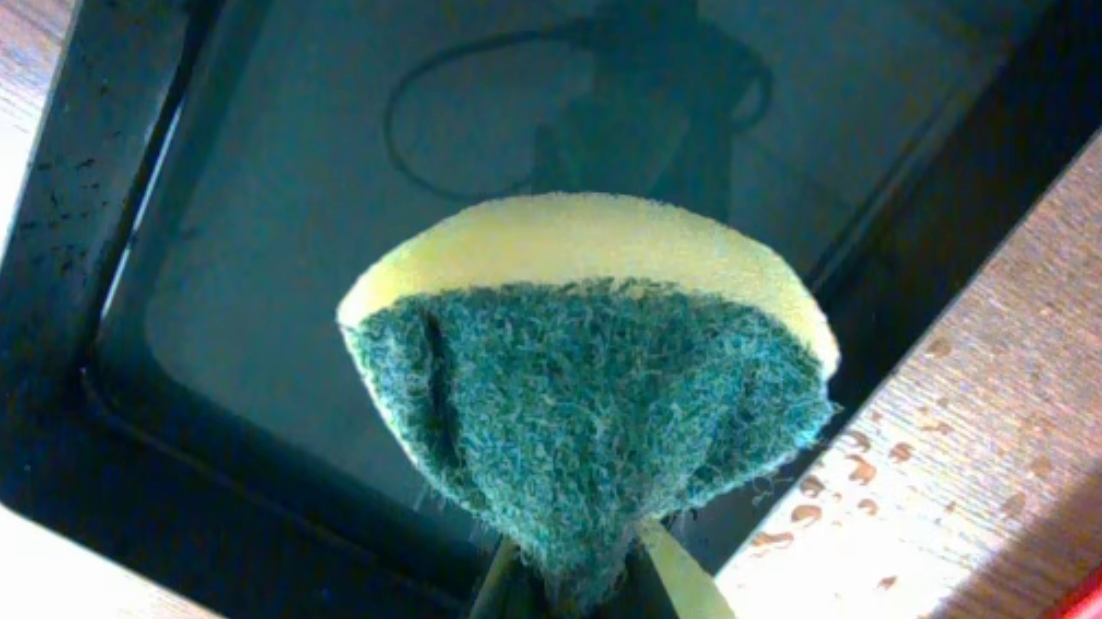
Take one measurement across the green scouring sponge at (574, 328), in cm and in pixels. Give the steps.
Real span: about 4.3 cm
Edge pixels: (481, 205), (705, 502)
Span in pixels = sqrt((705 - 481)^2 + (502 - 205)^2) = 372 px
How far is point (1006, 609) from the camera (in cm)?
22.3
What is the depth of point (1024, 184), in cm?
14.3
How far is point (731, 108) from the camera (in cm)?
17.7
